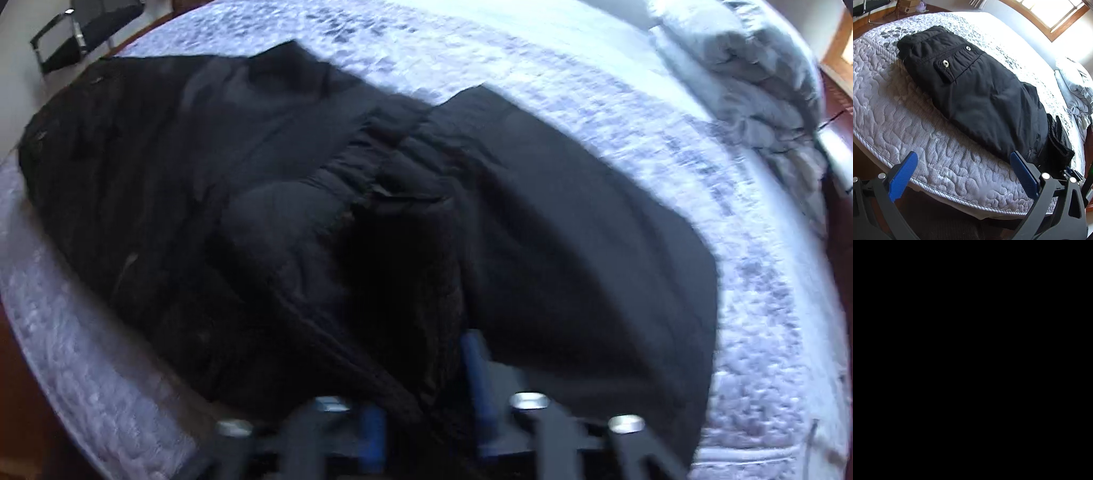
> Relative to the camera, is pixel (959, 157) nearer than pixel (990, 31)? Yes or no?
yes
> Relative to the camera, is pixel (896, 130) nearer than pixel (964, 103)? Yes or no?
yes
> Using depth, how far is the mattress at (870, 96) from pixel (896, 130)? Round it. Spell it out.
eight centimetres
